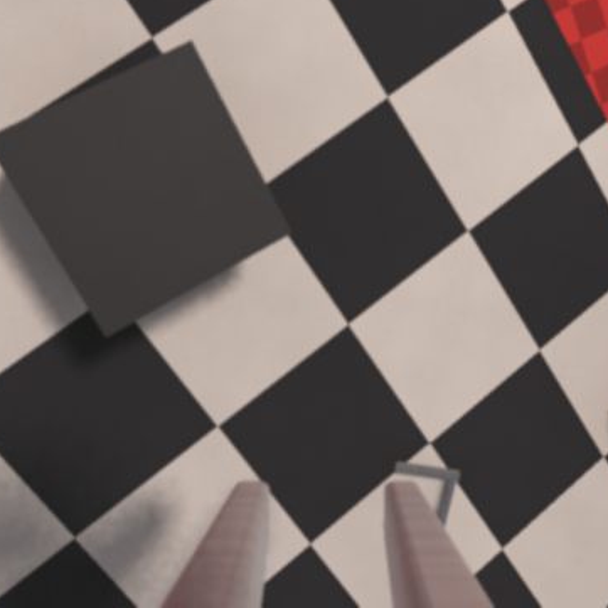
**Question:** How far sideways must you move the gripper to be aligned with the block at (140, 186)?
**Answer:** left by 37 millimeters

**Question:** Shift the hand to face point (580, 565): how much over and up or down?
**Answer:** right by 86 millimeters and down by 85 millimeters

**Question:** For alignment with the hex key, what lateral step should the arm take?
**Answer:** right by 32 millimeters

